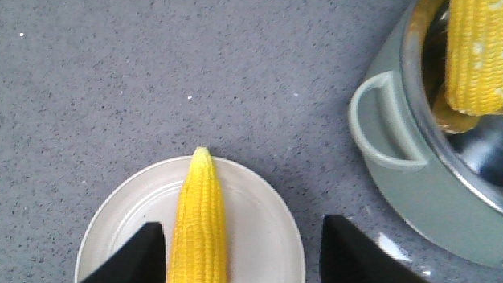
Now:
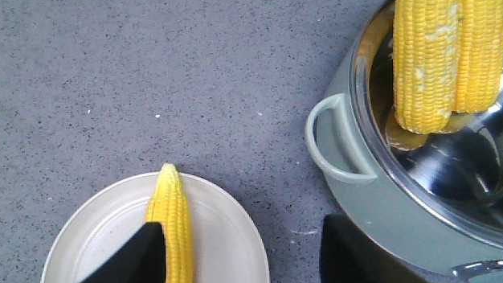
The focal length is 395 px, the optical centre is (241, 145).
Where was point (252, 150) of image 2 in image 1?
[287, 133]
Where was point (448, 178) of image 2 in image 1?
[501, 163]
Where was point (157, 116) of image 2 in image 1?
[190, 98]
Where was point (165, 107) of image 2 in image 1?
[197, 88]
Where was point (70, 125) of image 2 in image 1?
[102, 107]
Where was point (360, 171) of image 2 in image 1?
[408, 157]
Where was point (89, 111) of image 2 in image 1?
[121, 92]
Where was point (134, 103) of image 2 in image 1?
[166, 84]
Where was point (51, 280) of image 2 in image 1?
[86, 263]
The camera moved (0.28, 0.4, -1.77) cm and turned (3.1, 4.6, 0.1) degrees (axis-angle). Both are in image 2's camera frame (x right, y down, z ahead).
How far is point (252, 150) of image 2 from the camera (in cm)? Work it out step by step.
Same point in image 1: (287, 133)
Lens distortion: small
With the camera's turn undone = (287, 133) rotated by (-3.1, -4.6, -0.1) degrees = (255, 154)
Disparity in y = 154 − 150 = 4 px, too small to triangulate
Depth ≈ 42.0 cm
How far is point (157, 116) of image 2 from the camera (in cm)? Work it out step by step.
Same point in image 1: (190, 98)
Lens distortion: small
With the camera's turn undone = (190, 98) rotated by (-3.1, -4.6, -0.1) degrees = (158, 119)
Disparity in y = 119 − 116 = 3 px, too small to triangulate
Depth ≈ 43.4 cm
